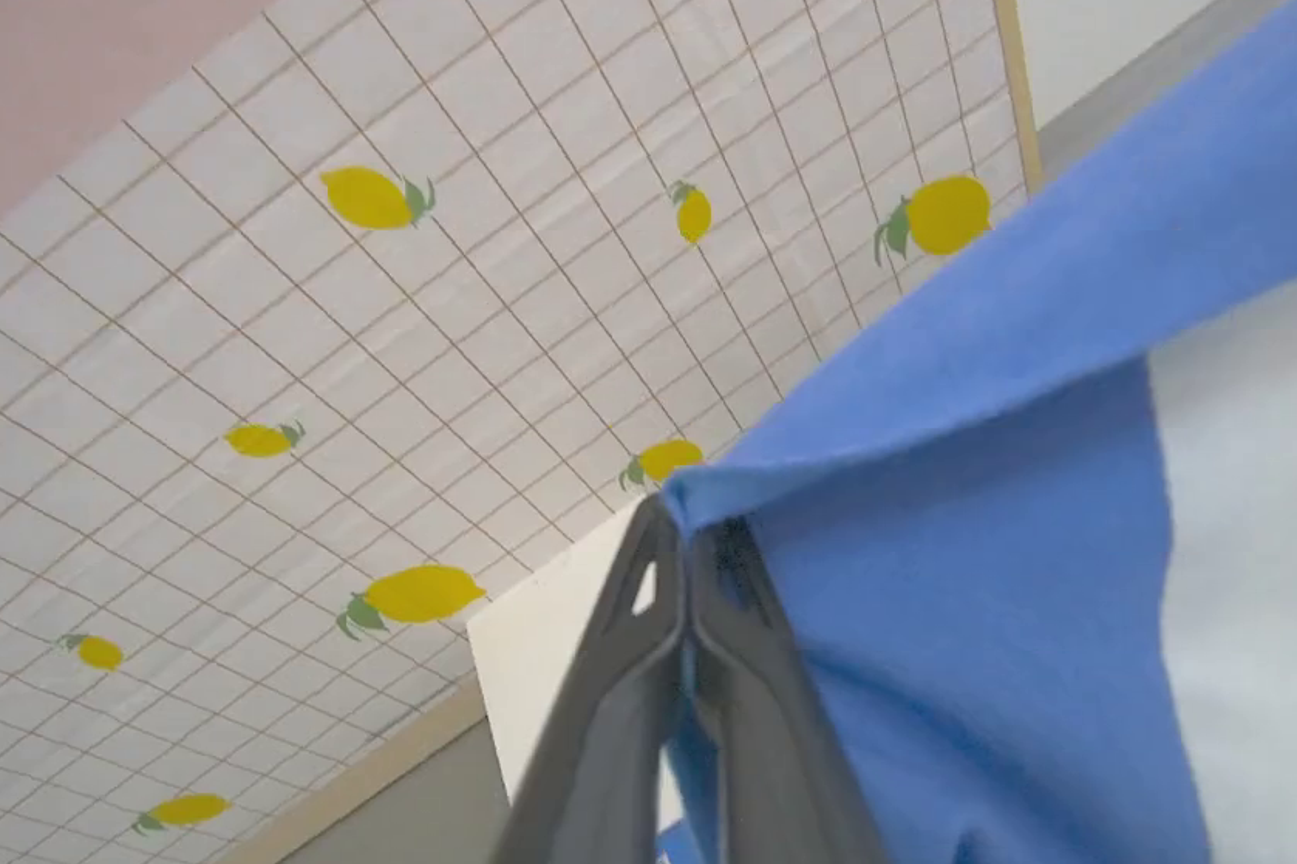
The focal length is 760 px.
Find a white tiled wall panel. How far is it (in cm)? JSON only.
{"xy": [291, 320], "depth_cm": 52.4}
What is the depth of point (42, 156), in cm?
41.9
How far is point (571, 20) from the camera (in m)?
0.484
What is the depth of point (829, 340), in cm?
71.7
